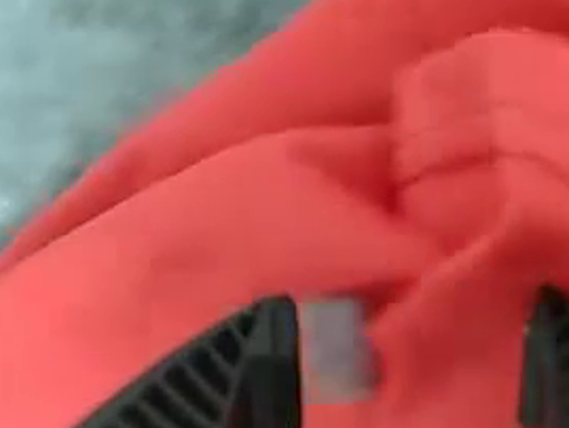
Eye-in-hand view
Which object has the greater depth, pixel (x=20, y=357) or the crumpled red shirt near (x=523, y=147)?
pixel (x=20, y=357)
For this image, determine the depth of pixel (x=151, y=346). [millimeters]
168 millimeters
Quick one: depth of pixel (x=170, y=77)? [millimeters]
192 millimeters
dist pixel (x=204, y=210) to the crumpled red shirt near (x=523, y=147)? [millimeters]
56 millimeters
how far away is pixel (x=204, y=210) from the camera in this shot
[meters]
0.161 meters
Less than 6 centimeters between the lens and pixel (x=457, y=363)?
no
